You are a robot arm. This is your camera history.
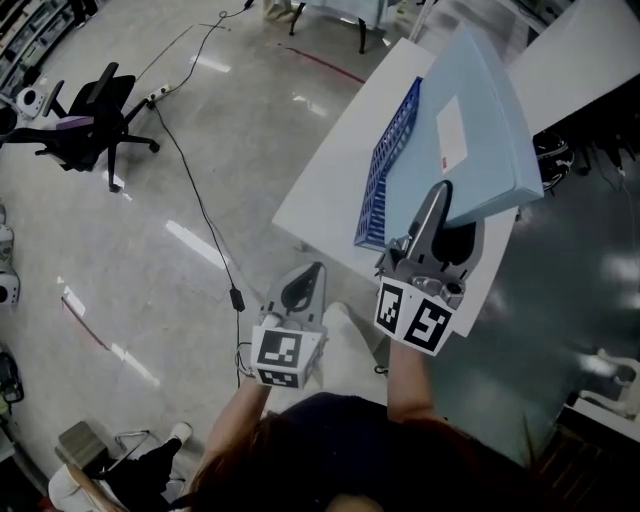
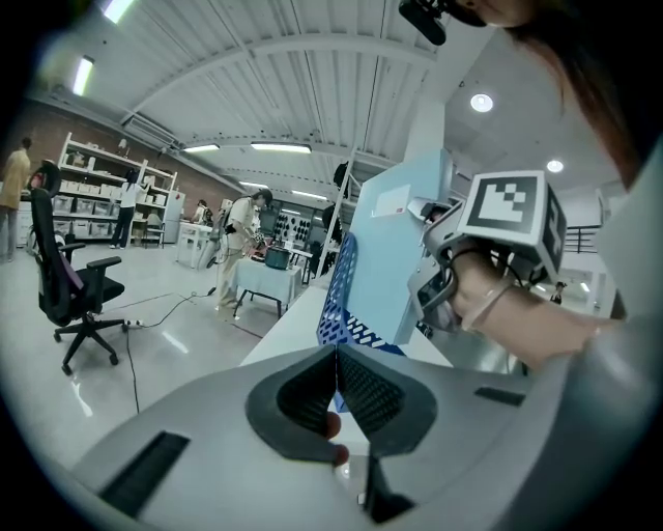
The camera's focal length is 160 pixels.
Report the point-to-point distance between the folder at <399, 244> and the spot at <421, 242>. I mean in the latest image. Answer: Approx. 1.7 in
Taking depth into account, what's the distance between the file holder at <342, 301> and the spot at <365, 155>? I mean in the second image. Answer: Approx. 56.4 in
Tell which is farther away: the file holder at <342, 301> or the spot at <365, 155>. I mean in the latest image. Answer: The spot at <365, 155>
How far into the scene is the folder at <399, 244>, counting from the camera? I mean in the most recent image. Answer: Approx. 9.1 in
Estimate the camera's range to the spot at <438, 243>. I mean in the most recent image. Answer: Approx. 4.8 in
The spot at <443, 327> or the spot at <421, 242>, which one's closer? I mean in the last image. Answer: The spot at <443, 327>
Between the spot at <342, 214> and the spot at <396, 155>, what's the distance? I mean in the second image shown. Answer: Approx. 69.8 in
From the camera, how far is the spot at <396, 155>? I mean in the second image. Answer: Approx. 89.6 in
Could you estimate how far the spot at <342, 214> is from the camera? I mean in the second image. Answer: Approx. 67.6 in
